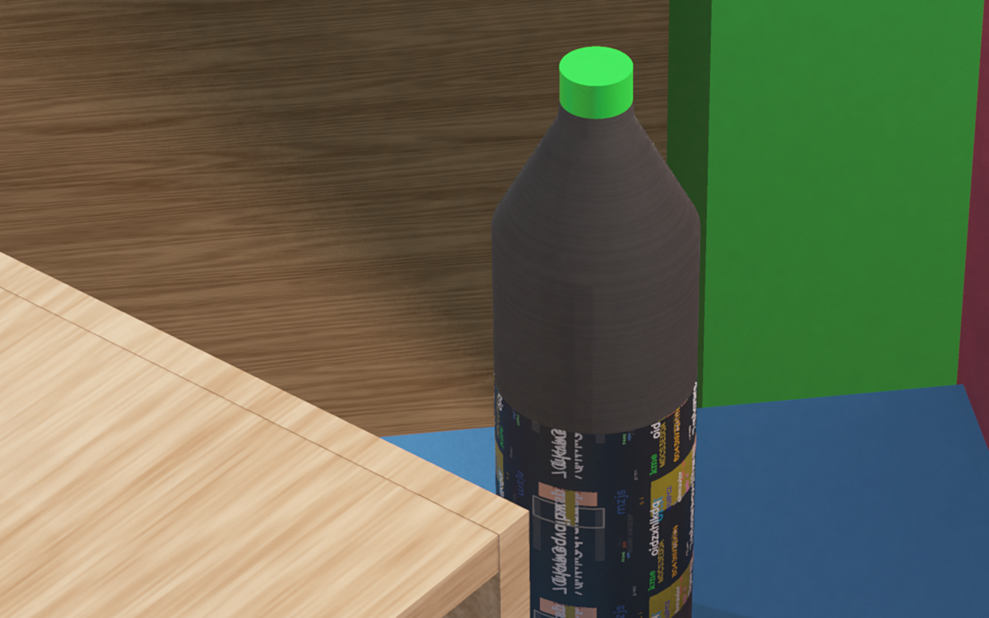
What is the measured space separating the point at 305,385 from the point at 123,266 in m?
0.242

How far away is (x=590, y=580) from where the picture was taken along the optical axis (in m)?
1.668

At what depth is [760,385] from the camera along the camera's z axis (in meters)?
2.884

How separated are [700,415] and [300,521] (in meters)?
0.508

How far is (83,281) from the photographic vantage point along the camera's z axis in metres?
3.328

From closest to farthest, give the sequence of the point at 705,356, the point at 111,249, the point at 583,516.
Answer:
1. the point at 583,516
2. the point at 705,356
3. the point at 111,249

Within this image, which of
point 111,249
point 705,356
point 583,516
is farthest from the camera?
point 111,249

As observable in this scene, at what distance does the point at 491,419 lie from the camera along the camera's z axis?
3.160 meters

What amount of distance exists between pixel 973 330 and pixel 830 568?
157 mm

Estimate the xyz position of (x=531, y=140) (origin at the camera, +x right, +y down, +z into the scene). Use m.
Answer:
(0.034, -0.154, 3.500)

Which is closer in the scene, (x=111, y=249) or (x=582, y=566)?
(x=582, y=566)

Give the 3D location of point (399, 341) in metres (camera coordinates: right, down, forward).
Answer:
(-0.081, 0.028, 3.250)

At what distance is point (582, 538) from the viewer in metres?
1.654

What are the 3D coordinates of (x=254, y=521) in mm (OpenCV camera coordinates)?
(-88, 78, 1409)

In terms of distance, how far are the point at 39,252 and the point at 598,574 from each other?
1.764 meters

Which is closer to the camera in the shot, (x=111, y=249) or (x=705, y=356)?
(x=705, y=356)

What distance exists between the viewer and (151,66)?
3611 mm

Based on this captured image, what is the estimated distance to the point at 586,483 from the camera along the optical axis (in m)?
1.636

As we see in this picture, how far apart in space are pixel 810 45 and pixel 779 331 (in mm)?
249

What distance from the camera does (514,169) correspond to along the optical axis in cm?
346.1

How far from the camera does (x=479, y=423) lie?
10.354 ft

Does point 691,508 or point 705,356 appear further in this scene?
point 705,356

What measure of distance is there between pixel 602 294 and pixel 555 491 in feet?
0.355
